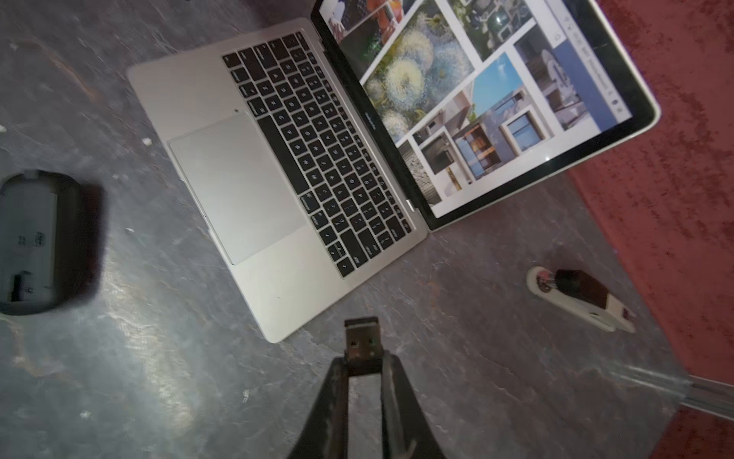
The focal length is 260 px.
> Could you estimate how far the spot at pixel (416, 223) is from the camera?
32cm.
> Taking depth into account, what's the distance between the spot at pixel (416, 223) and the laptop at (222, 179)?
Roughly 22cm.
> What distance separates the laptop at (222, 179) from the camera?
The camera is 27cm from the laptop at (222, 179).
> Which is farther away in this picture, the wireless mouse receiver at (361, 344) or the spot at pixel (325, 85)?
It would be the spot at pixel (325, 85).
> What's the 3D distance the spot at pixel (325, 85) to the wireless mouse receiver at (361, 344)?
Close to 31cm.
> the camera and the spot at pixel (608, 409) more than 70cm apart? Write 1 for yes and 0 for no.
0
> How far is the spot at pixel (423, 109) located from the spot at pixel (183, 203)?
Roughly 27cm in a straight line.
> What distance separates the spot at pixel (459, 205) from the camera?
Maybe 29cm.
